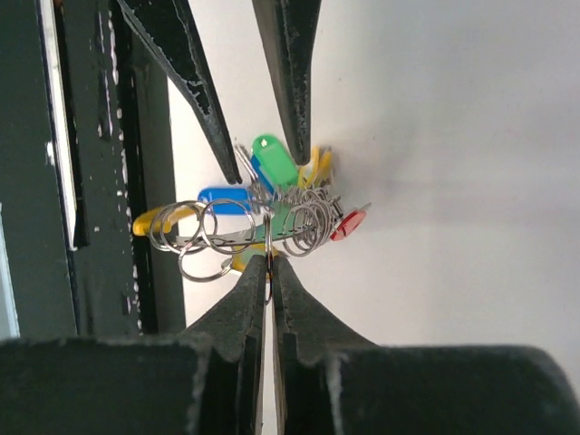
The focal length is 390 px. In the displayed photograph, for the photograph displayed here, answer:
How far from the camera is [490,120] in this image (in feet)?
0.966

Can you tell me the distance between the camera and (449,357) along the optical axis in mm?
34

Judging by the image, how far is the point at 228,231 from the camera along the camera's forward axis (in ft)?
1.055

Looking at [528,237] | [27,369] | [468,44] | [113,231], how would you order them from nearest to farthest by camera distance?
[27,369] → [468,44] → [528,237] → [113,231]

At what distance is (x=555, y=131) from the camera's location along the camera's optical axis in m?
0.293

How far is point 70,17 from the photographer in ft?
0.986

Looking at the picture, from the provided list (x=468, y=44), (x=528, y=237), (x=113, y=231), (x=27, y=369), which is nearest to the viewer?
(x=27, y=369)

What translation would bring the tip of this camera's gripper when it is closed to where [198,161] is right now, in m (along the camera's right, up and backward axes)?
(-0.067, 0.063, -0.165)

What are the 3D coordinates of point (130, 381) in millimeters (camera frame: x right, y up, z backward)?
(-13, -13, -31)

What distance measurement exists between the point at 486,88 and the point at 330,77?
0.114m

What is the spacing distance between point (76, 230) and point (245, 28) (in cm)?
21.9

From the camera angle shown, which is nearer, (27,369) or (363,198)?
(27,369)

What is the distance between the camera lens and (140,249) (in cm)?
33.5

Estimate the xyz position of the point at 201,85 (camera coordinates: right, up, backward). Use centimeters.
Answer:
(-2.7, 3.9, -11.5)

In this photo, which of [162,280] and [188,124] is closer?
[188,124]

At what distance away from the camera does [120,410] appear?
1.16 inches

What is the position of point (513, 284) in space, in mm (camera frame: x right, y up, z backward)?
(176, -53, -314)

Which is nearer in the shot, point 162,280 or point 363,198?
point 363,198

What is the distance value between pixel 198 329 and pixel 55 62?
0.320m

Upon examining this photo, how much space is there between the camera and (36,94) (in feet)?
1.013

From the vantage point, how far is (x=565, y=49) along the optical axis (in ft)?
0.928

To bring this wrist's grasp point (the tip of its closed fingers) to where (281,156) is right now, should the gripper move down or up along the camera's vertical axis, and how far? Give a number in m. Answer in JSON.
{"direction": "up", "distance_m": 0.065}

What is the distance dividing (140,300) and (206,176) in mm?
126

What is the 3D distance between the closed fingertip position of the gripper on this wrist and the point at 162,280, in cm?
22.5

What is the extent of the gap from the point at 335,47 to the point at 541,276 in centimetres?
23.9

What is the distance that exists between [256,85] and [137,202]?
14.1cm

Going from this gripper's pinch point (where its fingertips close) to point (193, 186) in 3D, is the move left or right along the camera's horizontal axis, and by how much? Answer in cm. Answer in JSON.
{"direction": "left", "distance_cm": 7.2}
